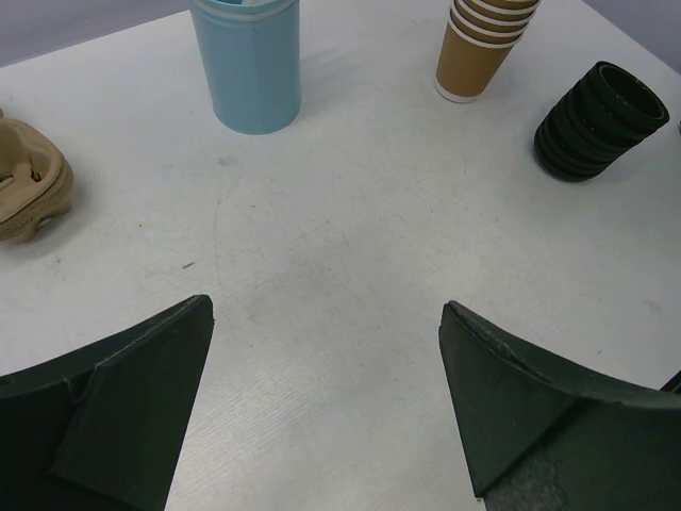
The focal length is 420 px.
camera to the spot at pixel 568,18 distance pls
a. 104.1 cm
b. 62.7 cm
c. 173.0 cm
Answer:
b
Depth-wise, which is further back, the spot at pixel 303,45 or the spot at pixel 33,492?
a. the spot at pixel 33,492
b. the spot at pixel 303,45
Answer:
b
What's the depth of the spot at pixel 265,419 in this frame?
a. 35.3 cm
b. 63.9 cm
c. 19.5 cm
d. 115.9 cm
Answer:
a
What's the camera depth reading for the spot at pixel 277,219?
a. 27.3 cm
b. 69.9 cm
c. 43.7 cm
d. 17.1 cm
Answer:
c
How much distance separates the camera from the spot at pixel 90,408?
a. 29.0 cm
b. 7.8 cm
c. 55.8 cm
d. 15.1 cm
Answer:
b
